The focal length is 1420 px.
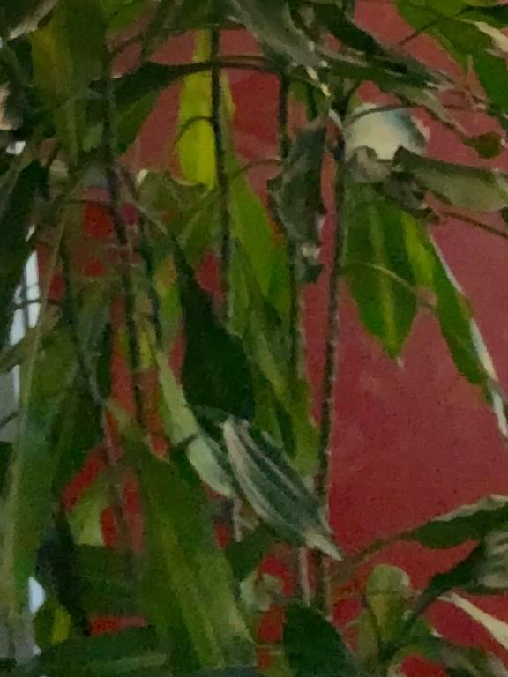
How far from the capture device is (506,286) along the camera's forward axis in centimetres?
217

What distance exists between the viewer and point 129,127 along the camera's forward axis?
3.58 ft

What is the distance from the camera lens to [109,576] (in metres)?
1.25

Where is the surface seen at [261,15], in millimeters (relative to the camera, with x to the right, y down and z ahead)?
(5, -198, 865)

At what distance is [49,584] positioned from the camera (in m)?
1.39

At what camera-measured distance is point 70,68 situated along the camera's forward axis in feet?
3.42

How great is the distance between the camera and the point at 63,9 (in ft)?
3.36

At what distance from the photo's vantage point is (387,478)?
216cm

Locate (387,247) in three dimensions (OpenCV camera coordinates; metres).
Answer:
(0.13, -0.09, 1.41)

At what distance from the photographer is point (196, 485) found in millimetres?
1109

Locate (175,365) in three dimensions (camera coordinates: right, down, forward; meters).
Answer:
(-0.07, 0.02, 1.22)

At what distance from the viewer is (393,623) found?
136 centimetres
